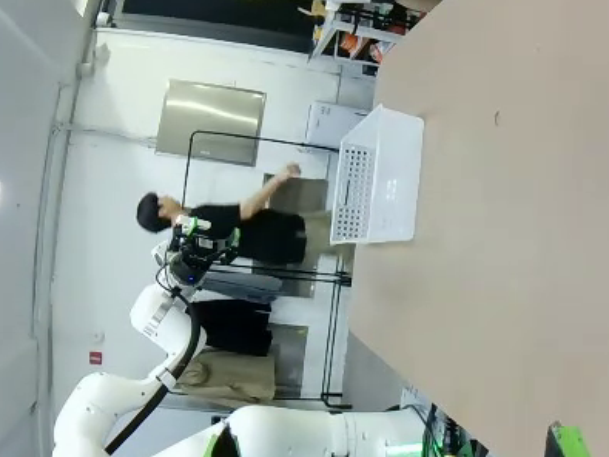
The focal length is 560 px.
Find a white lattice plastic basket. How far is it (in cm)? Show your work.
Location: (376, 190)
Edge pixels: (372, 241), (384, 108)
Apparent size = sqrt((384 - 372)**2 + (241 - 108)**2) = 134 px
Real size ~ 19.9 cm
Distance = focal length * real size / apparent size = 560 * 19.9 / 134 = 83.2 cm
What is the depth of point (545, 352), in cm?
48.8
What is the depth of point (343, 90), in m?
4.162
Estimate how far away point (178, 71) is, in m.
3.797
